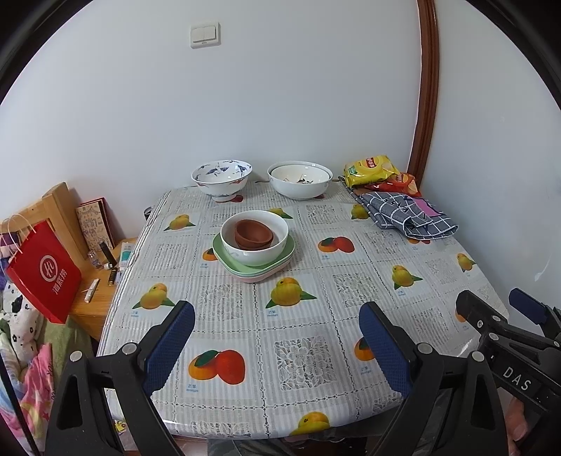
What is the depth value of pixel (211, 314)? 0.329 m
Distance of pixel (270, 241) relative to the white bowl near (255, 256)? 0.051 m
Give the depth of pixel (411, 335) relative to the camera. 0.292 m
